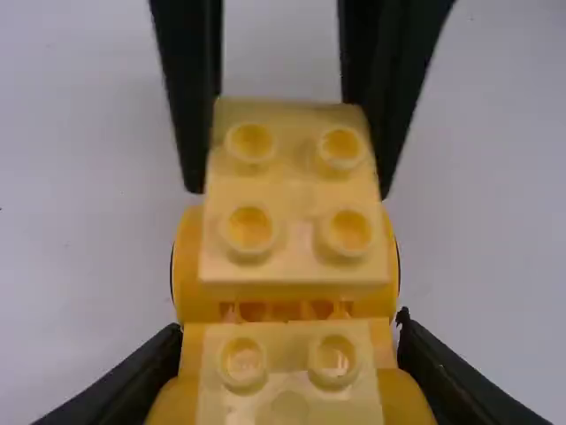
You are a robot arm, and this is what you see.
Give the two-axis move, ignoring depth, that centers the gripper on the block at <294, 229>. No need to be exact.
You'd go 0 millimetres right and 44 millimetres up.
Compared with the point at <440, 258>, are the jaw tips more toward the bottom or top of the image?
The jaw tips are closer to the bottom edge than the point at <440, 258>.
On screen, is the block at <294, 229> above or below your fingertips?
The block at <294, 229> appears above the fingertips in the frame.
